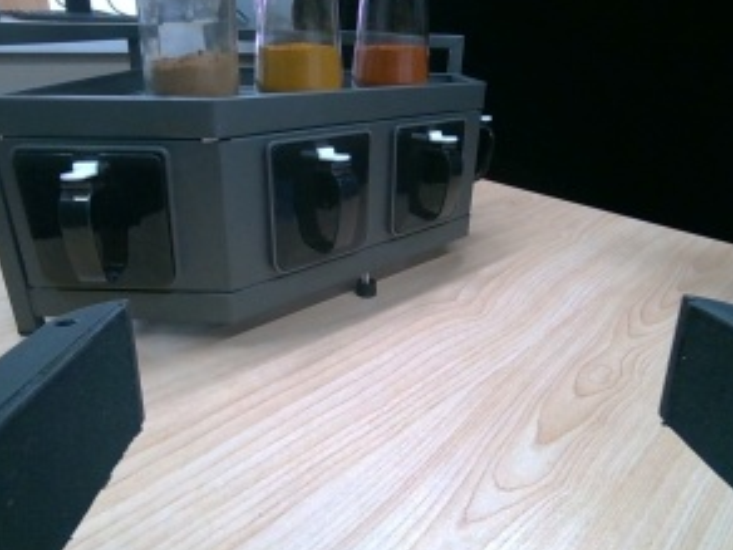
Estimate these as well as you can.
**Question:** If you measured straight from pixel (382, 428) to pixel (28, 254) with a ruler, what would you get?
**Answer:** Estimated: 247 mm.

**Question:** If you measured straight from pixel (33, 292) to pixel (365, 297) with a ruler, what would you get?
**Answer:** Estimated: 242 mm.

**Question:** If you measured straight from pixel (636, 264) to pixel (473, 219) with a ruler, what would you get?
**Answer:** Estimated: 192 mm.

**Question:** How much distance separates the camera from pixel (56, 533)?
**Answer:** Close to 69 mm.

